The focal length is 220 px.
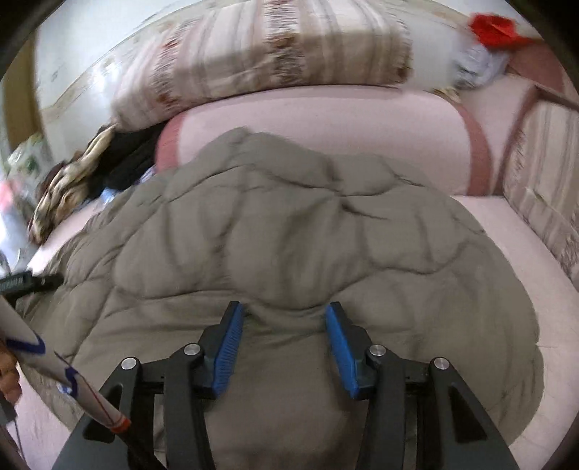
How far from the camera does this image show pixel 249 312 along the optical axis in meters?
0.132

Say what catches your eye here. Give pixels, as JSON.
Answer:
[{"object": "striped cushion", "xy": [542, 173]}]

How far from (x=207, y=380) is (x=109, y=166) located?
75.0cm

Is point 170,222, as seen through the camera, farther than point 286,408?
Yes

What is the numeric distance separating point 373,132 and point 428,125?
0.140 m

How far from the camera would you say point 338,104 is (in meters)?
0.360

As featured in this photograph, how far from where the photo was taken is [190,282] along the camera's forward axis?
0.143m

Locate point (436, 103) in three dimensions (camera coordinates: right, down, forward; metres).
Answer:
(0.349, -0.339, 0.345)

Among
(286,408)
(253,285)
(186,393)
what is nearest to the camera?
(186,393)

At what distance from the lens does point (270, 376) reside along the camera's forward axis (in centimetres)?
11.2

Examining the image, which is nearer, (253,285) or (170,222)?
(253,285)

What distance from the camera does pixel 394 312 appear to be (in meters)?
0.117

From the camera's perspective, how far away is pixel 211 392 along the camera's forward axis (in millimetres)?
60

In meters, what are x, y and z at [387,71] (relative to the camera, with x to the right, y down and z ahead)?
(0.219, -0.384, 0.328)

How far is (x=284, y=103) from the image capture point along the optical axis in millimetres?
368

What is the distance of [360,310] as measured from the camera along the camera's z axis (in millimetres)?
122

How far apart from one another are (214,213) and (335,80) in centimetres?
42.5

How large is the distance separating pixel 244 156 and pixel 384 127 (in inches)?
12.74
